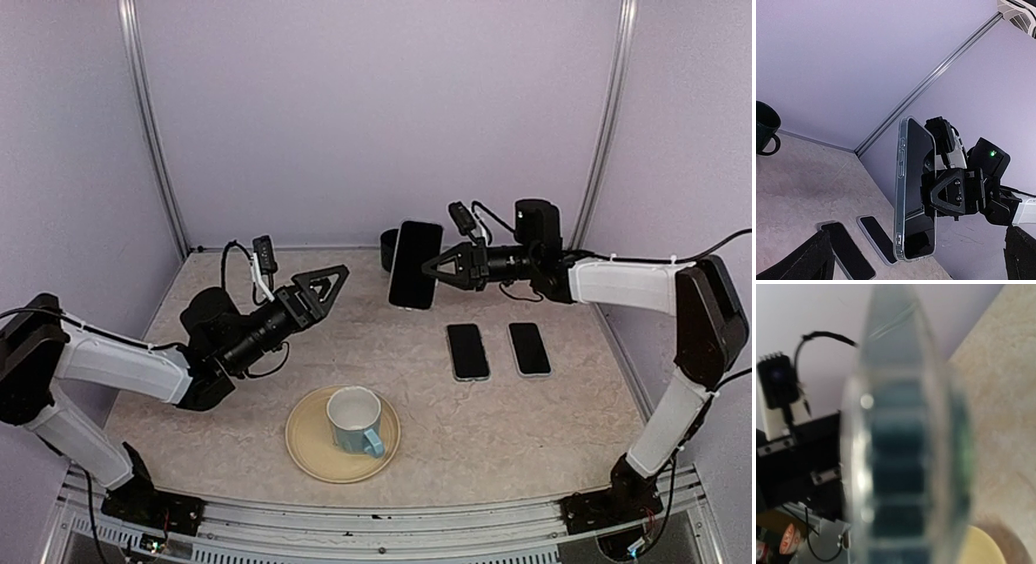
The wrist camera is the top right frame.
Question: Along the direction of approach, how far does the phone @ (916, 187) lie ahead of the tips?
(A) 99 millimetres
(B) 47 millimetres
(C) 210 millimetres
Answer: (A)

